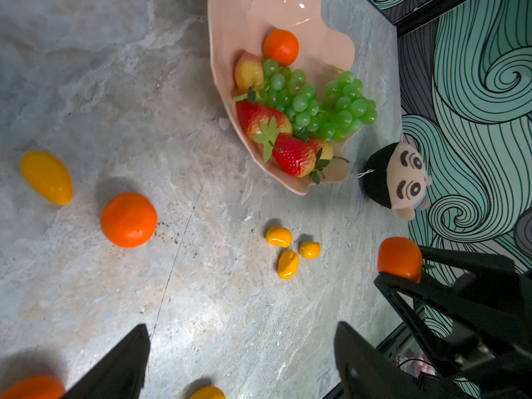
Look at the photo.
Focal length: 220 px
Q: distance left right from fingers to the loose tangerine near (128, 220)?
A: 3.5in to the left.
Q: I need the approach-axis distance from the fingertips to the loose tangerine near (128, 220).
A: Looks like 3.6in.
